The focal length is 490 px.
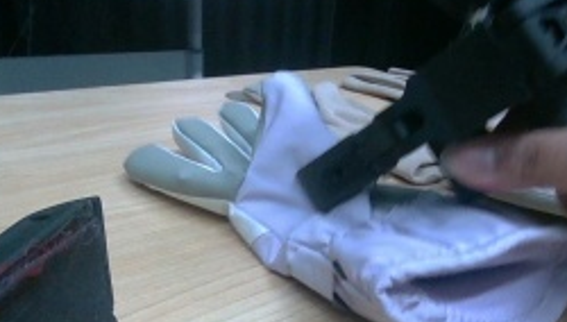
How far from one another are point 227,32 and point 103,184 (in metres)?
1.563

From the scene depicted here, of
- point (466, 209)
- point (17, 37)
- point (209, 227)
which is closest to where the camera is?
point (466, 209)

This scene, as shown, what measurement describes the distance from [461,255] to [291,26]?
1552 mm

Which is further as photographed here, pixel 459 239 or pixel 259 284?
pixel 259 284

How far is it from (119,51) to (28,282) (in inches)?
71.41

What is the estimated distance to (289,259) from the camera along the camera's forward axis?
0.716 ft

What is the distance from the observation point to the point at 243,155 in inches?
11.39

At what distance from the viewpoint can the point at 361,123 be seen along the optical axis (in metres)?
0.423

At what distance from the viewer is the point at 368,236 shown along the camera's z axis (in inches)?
7.75

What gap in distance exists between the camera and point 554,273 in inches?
7.55

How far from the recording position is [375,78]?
57.5 centimetres

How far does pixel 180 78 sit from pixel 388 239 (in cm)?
175.7

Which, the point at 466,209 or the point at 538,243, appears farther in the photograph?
the point at 466,209

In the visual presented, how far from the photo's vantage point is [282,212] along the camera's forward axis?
239mm

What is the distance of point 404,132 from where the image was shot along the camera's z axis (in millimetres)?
185

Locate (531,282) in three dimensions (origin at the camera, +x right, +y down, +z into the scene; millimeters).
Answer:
(99, 48, 188)

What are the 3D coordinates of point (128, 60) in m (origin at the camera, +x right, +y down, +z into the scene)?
(-0.528, -0.341, 1.732)
